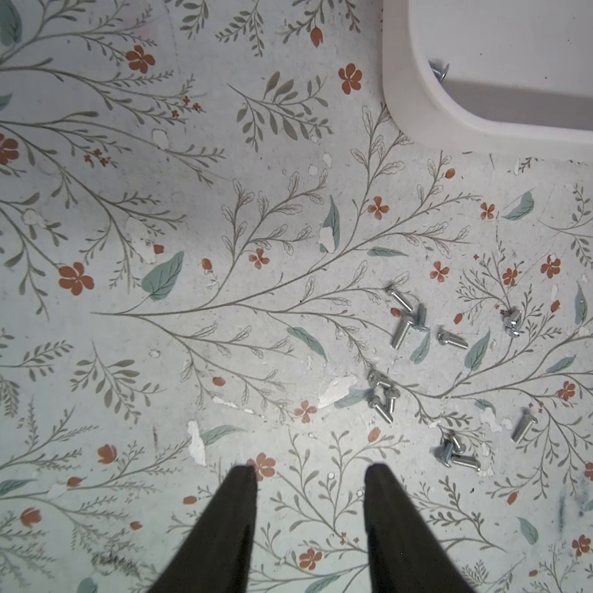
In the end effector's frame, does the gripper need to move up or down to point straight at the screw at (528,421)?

Down

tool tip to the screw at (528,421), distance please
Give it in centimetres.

About 23.2 centimeters

